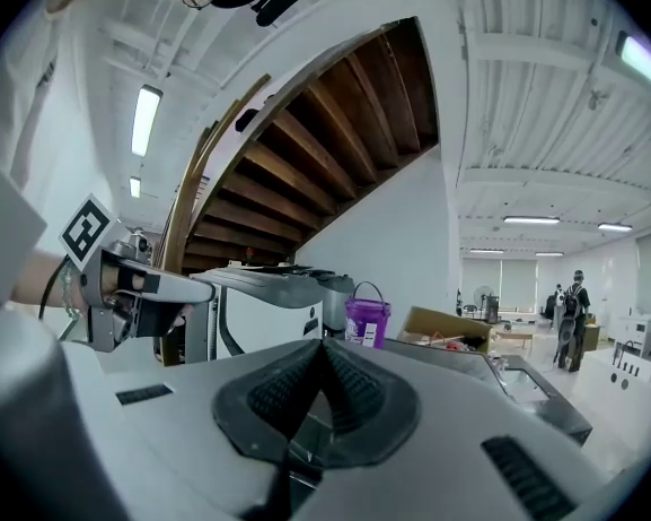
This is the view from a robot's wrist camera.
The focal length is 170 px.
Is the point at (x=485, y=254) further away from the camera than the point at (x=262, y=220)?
yes
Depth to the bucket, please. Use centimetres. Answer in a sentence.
That's 53cm.
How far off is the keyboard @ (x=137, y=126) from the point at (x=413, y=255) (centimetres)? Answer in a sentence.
The camera can't see the keyboard from here.
